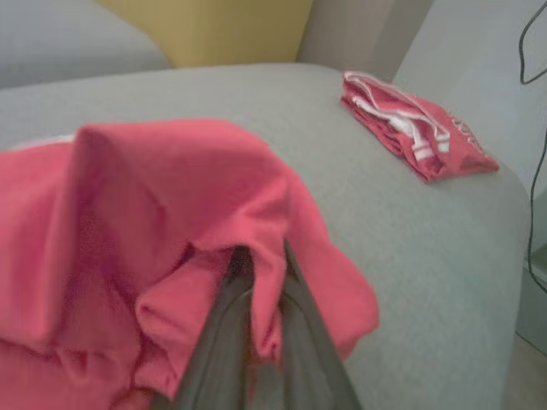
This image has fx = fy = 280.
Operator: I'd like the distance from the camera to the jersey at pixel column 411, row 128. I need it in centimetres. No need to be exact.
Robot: 33 cm
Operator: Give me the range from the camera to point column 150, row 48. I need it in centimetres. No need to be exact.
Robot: 54 cm
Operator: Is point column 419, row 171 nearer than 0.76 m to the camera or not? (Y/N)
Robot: Y
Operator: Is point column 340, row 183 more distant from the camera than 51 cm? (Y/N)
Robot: N
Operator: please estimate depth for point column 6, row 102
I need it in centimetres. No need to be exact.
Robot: 23 cm
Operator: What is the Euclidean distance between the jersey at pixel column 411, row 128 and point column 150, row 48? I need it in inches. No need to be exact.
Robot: 20 in
